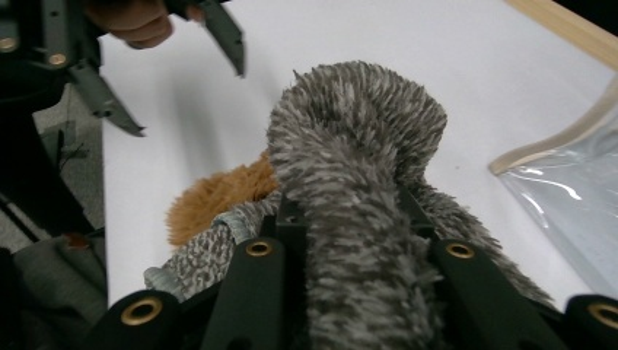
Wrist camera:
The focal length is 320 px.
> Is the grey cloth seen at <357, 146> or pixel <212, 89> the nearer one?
The grey cloth seen at <357, 146>.
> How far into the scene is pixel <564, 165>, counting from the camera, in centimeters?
Around 26.0 centimetres.
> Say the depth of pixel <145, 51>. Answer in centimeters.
Around 39.2 centimetres.
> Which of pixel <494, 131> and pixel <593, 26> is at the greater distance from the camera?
Pixel <593, 26>.
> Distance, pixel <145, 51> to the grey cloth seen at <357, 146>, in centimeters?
Around 40.1 centimetres.
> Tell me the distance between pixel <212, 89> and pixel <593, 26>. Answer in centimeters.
Around 44.7 centimetres.
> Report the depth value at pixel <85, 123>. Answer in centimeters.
Around 133.4 centimetres.
